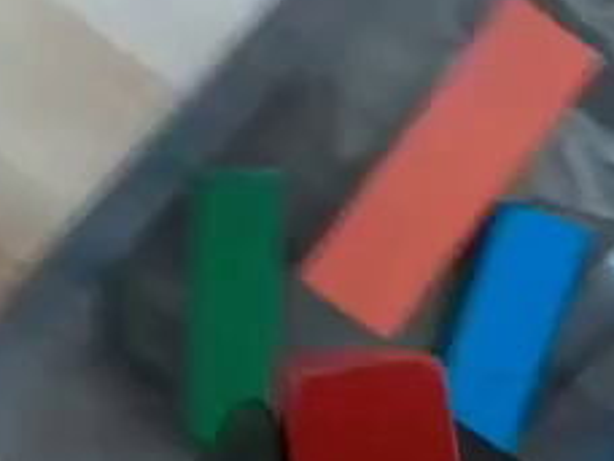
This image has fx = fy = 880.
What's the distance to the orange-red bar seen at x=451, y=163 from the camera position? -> 22.7 centimetres
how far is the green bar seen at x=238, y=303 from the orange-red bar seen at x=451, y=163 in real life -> 6.5 centimetres
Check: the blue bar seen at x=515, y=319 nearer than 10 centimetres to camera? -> No
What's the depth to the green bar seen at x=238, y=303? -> 22.9 centimetres
